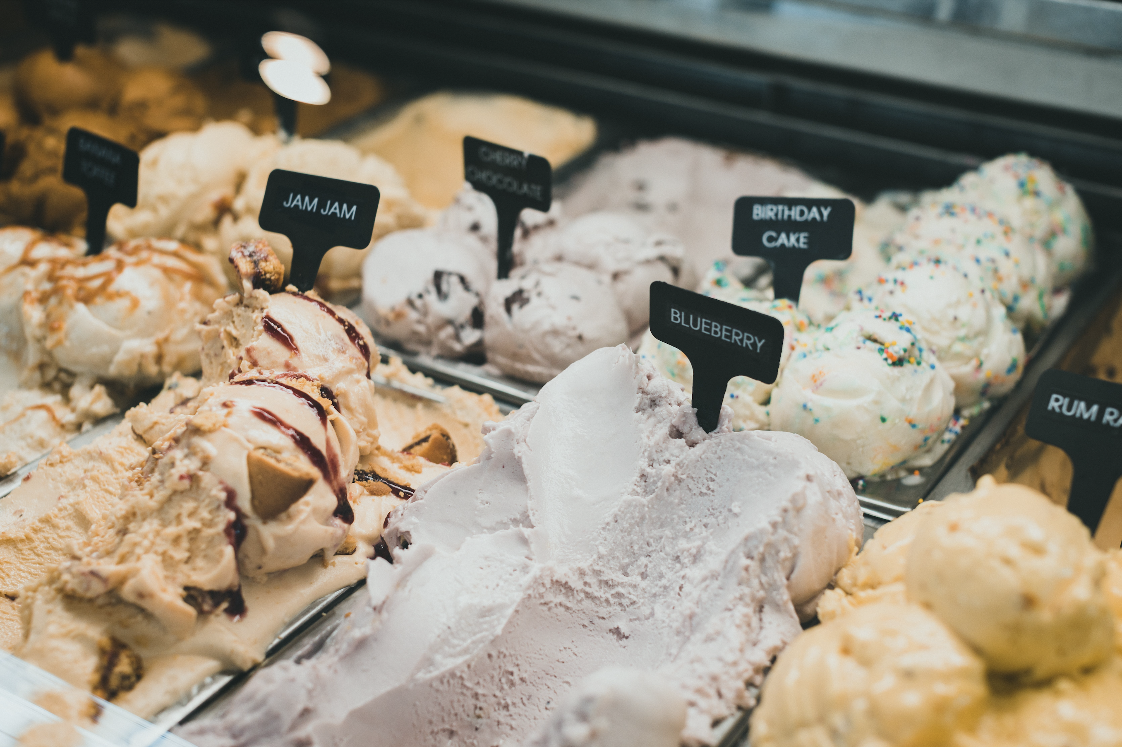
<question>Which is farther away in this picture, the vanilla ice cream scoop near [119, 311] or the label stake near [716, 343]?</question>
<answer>the vanilla ice cream scoop</answer>
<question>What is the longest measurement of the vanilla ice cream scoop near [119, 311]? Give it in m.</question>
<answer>around 0.098 m</answer>
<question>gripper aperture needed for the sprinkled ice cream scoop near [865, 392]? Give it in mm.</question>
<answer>around 75 mm</answer>
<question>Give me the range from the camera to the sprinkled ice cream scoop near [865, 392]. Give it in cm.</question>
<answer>around 56.6 cm</answer>
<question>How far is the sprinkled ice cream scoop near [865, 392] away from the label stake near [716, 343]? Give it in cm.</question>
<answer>around 8.6 cm</answer>
